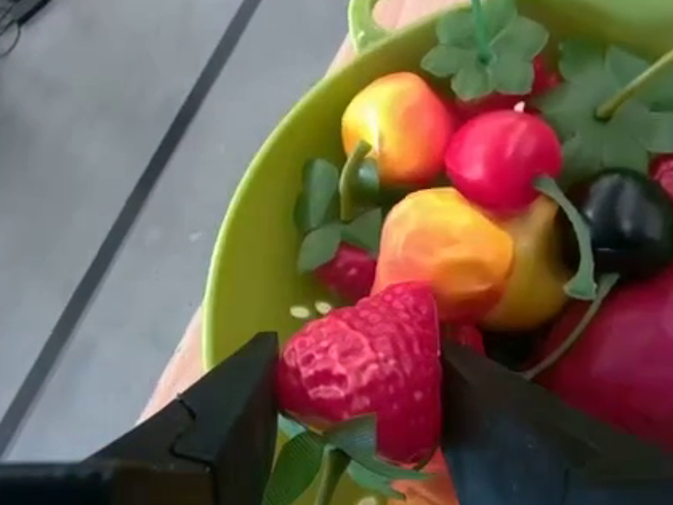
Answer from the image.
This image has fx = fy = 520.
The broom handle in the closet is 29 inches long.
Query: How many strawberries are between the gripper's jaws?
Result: Just one.
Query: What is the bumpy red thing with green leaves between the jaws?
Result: It is a strawberry, probably an artificial one.
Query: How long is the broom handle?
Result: The broom handle is 29 inches long.
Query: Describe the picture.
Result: A black gripper holds a red strawberry over a green container of what looks like artificial fruit, with a grey floor to the left.
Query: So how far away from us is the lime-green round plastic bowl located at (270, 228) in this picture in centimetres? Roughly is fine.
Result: approx. 14 cm
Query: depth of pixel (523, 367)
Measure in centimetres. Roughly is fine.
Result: approx. 13 cm
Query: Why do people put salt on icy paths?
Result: Salt lowers the freezing point of water, which helps the ice melt.
